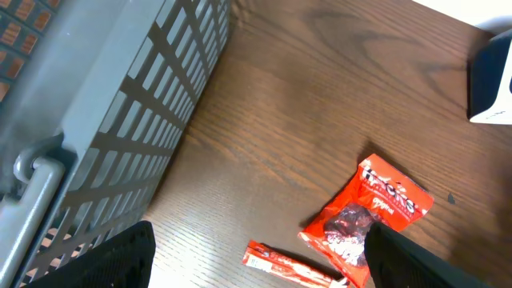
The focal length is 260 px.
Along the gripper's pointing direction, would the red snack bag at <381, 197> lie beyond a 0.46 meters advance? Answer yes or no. No.
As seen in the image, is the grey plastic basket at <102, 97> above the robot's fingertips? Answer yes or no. Yes.
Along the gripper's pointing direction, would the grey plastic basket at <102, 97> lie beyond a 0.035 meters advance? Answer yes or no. Yes.
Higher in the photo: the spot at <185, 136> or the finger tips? The spot at <185, 136>.
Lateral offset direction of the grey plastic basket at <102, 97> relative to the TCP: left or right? left
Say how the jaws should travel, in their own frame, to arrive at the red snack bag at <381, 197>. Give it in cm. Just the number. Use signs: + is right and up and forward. [+16.5, -14.4, +21.0]
